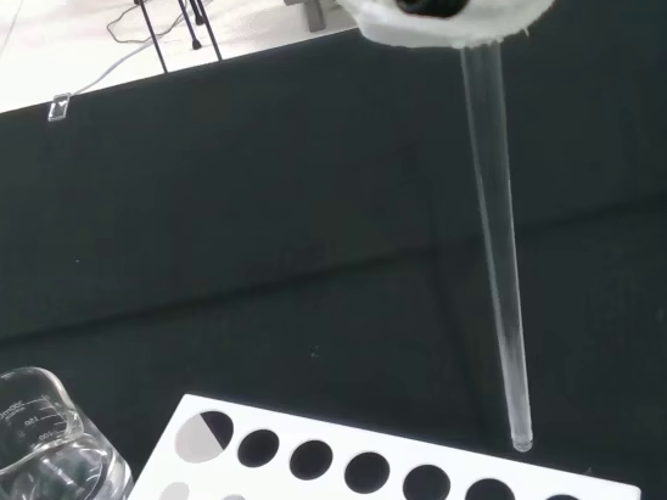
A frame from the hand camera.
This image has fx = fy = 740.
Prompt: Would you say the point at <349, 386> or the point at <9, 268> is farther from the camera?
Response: point at <9, 268>

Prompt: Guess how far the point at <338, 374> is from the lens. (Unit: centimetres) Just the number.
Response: 49.9

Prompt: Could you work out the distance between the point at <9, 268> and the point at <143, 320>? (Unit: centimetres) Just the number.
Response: 15.5

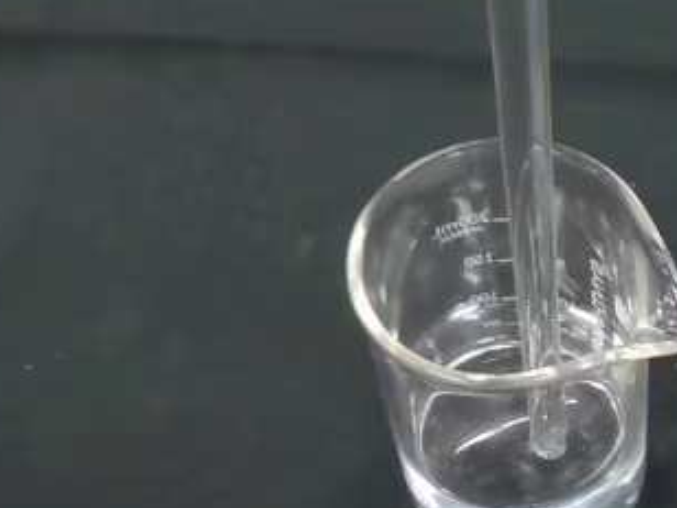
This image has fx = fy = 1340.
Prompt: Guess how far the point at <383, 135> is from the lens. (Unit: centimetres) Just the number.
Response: 46.1

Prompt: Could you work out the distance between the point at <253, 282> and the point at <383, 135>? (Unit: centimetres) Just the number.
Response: 7.2

